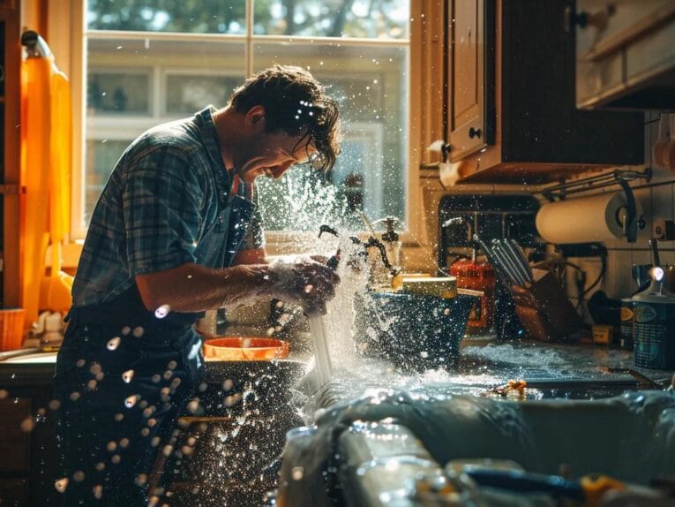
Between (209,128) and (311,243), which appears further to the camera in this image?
(311,243)

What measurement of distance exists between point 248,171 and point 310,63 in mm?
1264

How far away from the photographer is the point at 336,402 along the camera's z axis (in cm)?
121

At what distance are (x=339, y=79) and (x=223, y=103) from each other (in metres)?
0.61

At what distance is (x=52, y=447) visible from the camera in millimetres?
1825

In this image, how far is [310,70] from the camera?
9.17 ft

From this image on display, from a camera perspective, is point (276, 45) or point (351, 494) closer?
point (351, 494)

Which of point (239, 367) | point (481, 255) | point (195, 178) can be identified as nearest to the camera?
point (195, 178)

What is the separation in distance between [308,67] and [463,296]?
1279 mm

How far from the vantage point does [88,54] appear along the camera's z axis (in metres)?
2.74

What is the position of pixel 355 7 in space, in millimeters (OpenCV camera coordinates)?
(77, -1078, 2975)

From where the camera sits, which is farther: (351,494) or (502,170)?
(502,170)

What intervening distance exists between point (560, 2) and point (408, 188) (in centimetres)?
103

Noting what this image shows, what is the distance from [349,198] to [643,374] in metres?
1.39

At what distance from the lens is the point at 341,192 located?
8.80 ft

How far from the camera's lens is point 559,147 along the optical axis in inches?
73.4

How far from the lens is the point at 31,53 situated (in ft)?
7.54

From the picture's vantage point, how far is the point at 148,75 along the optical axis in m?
3.52

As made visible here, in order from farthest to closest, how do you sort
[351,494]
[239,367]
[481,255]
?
[481,255] → [239,367] → [351,494]

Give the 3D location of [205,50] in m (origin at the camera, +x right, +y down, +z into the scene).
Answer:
(-0.56, -0.86, 2.87)

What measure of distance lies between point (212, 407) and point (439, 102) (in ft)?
5.20

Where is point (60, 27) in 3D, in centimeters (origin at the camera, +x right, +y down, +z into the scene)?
(-110, -90, 267)

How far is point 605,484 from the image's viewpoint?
556 millimetres
